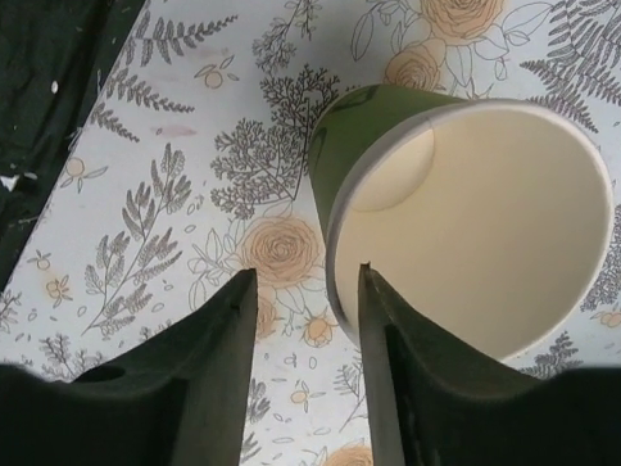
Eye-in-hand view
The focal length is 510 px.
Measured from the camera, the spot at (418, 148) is 10 in away.
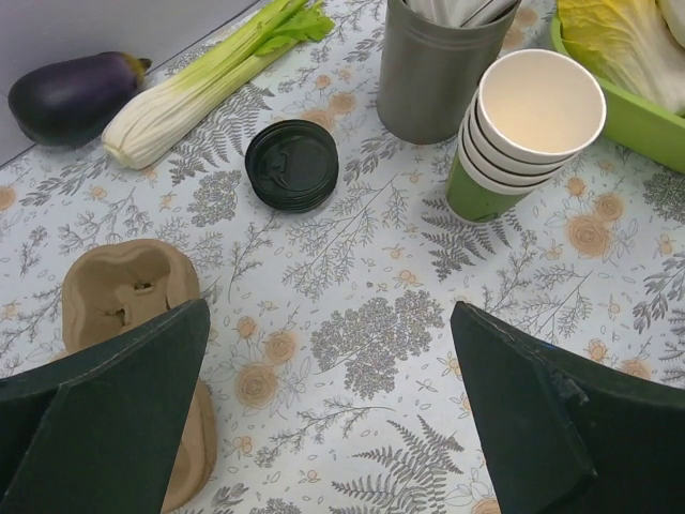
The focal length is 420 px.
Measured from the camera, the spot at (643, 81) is 16 in away.
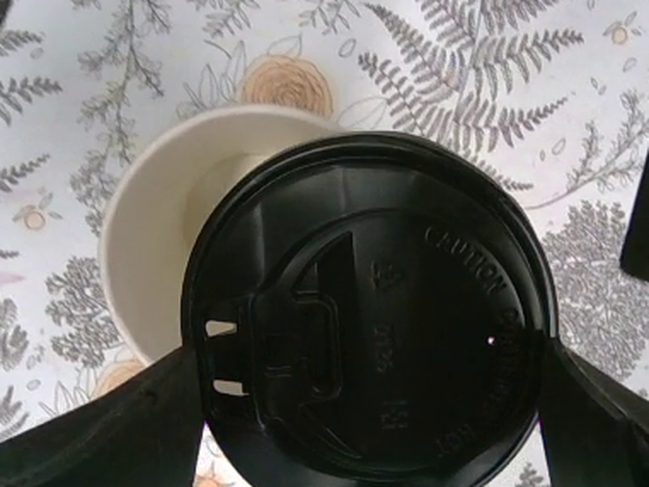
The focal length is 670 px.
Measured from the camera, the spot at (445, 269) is 6 in away.
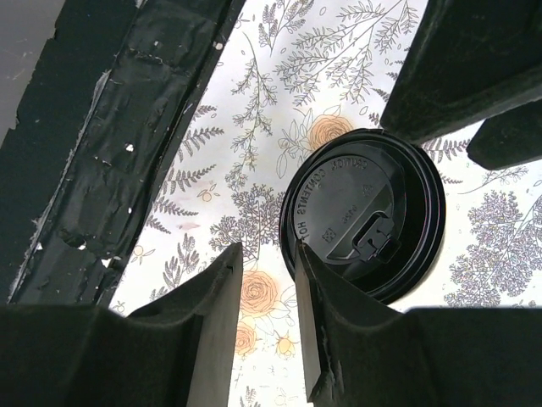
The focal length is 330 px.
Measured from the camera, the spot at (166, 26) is 11 in away.
